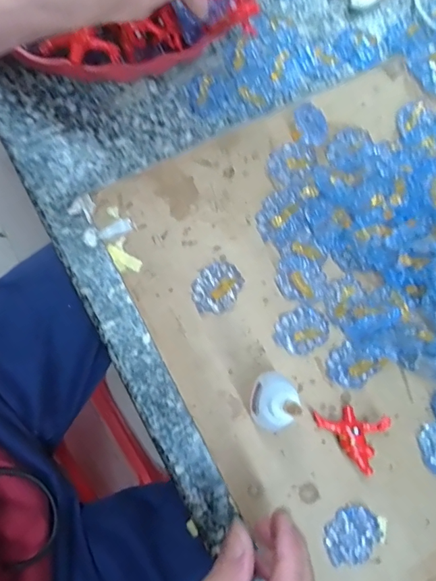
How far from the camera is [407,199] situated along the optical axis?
1.019ft

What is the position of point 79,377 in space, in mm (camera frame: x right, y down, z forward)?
(-144, 91, 460)

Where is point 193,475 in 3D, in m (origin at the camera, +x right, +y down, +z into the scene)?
(-0.016, 0.124, 0.295)

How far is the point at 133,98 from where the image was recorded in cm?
34.3

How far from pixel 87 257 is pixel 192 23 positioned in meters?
0.175

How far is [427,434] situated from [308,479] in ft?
0.290

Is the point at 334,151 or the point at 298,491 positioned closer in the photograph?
the point at 298,491

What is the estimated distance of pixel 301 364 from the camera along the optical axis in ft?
1.022

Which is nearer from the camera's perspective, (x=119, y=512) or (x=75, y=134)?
(x=75, y=134)

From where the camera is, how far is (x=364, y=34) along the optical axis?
0.371 metres

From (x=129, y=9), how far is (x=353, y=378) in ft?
0.853

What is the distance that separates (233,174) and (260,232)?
50 mm

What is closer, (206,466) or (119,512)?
(206,466)

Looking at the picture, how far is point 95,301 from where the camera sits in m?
0.309

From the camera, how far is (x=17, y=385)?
42.3 centimetres

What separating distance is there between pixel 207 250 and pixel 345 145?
13.5cm

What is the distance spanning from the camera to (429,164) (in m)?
0.330

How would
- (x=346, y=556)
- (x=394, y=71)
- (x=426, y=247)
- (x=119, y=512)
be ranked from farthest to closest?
(x=119, y=512) → (x=394, y=71) → (x=426, y=247) → (x=346, y=556)

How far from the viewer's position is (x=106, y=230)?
0.315 m

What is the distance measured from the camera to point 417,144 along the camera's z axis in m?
0.337

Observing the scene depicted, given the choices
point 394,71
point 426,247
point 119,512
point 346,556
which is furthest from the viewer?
point 119,512

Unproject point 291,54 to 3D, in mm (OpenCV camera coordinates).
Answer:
(60, -193, 360)

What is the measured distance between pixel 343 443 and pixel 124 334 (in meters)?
0.165
